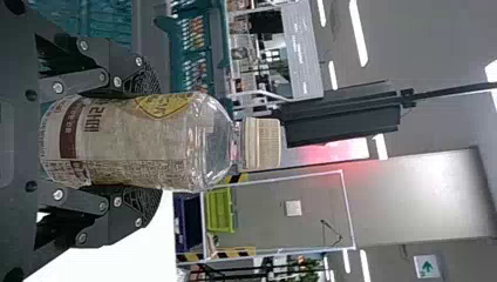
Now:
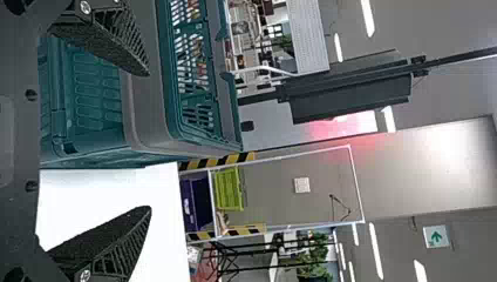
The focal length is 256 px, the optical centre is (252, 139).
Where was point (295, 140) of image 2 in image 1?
[288, 163]
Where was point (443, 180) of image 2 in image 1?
[433, 209]
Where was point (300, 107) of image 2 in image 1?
[294, 131]
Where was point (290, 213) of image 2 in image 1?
[280, 236]
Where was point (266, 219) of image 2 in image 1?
[257, 242]
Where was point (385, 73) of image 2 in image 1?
[376, 103]
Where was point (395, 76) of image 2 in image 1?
[385, 107]
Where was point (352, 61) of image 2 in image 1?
[345, 90]
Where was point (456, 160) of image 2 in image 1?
[445, 189]
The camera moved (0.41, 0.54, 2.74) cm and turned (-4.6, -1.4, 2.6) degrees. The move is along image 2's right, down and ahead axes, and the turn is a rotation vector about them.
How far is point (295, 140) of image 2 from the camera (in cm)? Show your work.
Match in image 1: (288, 163)
Lens distortion: small
With the camera's turn undone = (288, 163) rotated by (4.6, 1.4, -2.6) degrees = (295, 141)
Parallax in y = 141 − 140 = 1 px, too small to triangulate
Estimated depth ≈ 227.5 cm
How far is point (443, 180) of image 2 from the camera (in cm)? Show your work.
Match in image 1: (433, 209)
Lens distortion: small
With the camera's turn undone = (433, 209) rotated by (4.6, 1.4, -2.6) degrees = (442, 180)
Parallax in x = 442 − 443 = -1 px, too small to triangulate
Estimated depth ≈ 200.6 cm
